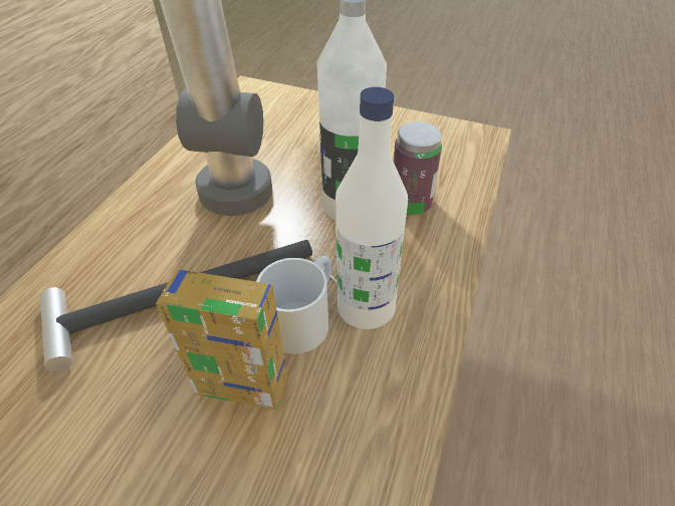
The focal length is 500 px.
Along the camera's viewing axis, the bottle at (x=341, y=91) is 612 mm out.
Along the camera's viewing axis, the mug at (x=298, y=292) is 644 mm out.
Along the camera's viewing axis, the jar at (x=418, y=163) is 700 mm out.
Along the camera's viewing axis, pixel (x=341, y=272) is 580 mm out.
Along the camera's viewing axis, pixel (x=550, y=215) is 1691 mm out.
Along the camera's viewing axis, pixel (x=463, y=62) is 2498 mm out.
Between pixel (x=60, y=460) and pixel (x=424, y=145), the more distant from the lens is pixel (x=424, y=145).
